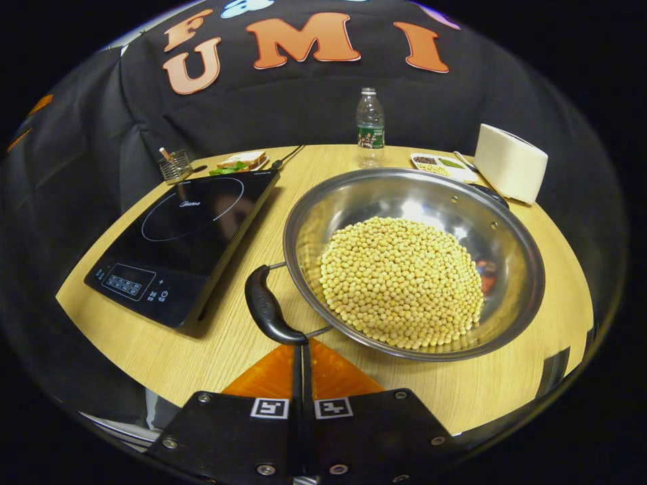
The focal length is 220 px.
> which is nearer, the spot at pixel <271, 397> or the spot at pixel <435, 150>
the spot at pixel <271, 397>
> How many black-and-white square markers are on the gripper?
Two
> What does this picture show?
A fisheye view of a gripper in front of a wooden table with a large metal pan of pale yellow beans, a black cooktop and a plastic bottle.
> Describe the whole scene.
A light wooden table holds a shiny metal pan of round, pale yellow beans, with a black electric cooktop to its left. Behind them are a sandwich, a clear bottle, a small sectioned tray and a white, rounded object. A black cloth with large colorful letters hangs at the back, and a gripper with orange fingers is at the bottom.
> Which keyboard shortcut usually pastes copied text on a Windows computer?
Ctrl+V
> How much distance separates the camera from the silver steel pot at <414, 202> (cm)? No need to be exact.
30 cm
